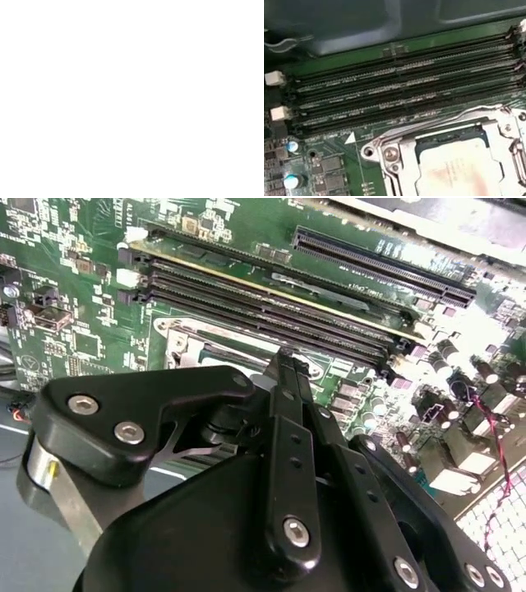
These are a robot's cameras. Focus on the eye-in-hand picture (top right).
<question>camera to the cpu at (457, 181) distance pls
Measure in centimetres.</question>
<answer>About 18.7 centimetres.</answer>
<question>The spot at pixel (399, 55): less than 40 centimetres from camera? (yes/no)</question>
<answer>Yes.</answer>
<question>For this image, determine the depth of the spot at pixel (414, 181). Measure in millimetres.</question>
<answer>About 189 millimetres.</answer>
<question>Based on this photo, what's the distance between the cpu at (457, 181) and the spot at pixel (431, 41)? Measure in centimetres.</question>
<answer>About 8.7 centimetres.</answer>
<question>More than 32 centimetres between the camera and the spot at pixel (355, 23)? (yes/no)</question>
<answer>No.</answer>
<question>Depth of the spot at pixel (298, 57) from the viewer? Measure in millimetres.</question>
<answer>About 214 millimetres.</answer>
